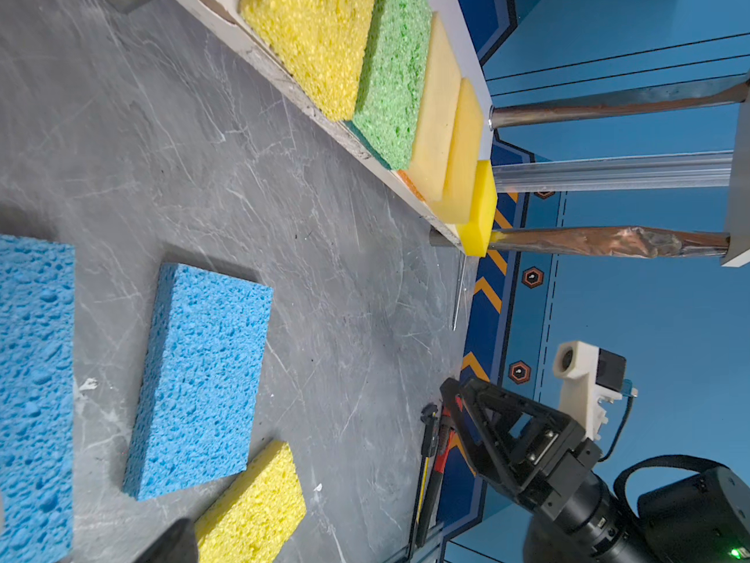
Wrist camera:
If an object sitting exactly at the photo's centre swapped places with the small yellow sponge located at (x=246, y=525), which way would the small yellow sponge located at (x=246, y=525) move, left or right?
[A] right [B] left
[A] right
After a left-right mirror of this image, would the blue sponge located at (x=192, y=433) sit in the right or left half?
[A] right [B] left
[A] right
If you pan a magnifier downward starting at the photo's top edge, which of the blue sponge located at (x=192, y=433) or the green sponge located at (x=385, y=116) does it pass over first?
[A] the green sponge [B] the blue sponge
[A] the green sponge
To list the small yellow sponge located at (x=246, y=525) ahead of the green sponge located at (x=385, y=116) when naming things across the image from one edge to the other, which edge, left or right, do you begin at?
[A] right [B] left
[B] left
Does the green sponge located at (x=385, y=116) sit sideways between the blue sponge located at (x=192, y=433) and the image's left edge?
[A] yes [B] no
[B] no
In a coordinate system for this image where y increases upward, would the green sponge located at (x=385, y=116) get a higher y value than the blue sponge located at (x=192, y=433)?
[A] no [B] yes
[B] yes
